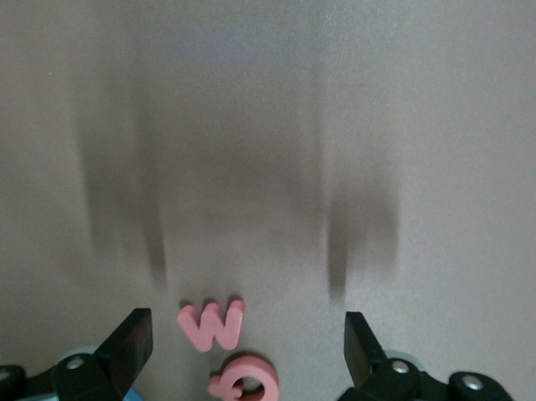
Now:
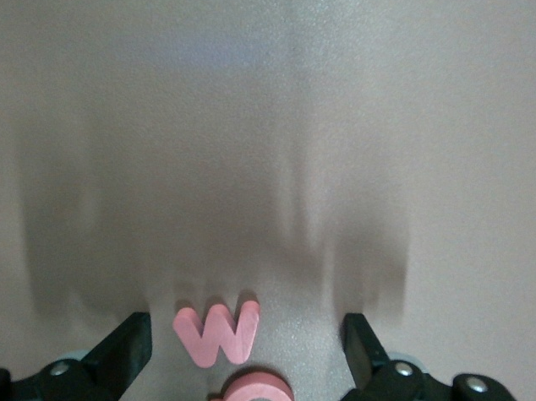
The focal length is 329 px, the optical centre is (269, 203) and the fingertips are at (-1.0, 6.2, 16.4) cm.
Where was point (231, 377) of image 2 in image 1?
[227, 359]
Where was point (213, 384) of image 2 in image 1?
[214, 364]
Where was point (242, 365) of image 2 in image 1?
[234, 350]
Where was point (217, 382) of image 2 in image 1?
[217, 362]
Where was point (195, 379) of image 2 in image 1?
[199, 360]
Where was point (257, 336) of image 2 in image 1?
[245, 327]
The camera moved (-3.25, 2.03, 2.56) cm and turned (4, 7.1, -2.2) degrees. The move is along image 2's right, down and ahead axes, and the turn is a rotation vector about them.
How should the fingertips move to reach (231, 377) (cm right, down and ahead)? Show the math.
Same point in image 1: (227, 359)
Lens distortion: small
Without the rotation = (227, 359) rotated by (-4, -7.1, 2.2) degrees = (175, 390)
Disparity in x = 175 − 231 = -56 px
Pixels from centre = 175 − 269 = -94 px
Depth = (focal length × move right − pixels from centre × move ahead) / disparity = (329 × (-3.25) − (-94) × 2.56) / (-56) = (-1069.25 − (-240.64)) / (-56) = -828.61 / (-56) = 14.8 cm
Right of the camera = (x − centre x) × depth / focal length = (231 − 269) × 14.8 / 329 = -1.7 cm
Down from the camera = (y − centre y) × depth / focal length = (377 − 203) × 14.8 / 329 = 7.8 cm
Offset = (right, down, depth) − fingertips = (-1.7, 7.8, 14.8) − (-1.0, 6.2, 16.4) = (-0.7, 1.6, -1.6) cm
Is that point where the fingertips would close? maybe
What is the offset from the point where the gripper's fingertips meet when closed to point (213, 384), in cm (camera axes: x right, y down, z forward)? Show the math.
Same point in image 1: (214, 364)
Lens distortion: small
Without the rotation = (214, 364) rotated by (-4, -7.1, 2.2) degrees = (161, 396)
Disparity in x = 161 − 213 = -52 px
Pixels from centre = 161 − 269 = -108 px
Depth = (focal length × move right − pixels from centre × move ahead) / disparity = (329 × (-3.25) − (-108) × 2.56) / (-52) = (-1069.25 − (-276.48)) / (-52) = -792.77 / (-52) = 15.2 cm
Right of the camera = (x − centre x) × depth / focal length = (213 − 269) × 15.2 / 329 = -2.6 cm
Down from the camera = (y − centre y) × depth / focal length = (384 − 203) × 15.2 / 329 = 8.4 cm
Offset = (right, down, depth) − fingertips = (-2.6, 8.4, 15.2) − (-1.0, 6.2, 16.4) = (-1.6, 2.2, -1.2) cm
Is that point where the fingertips would close? no
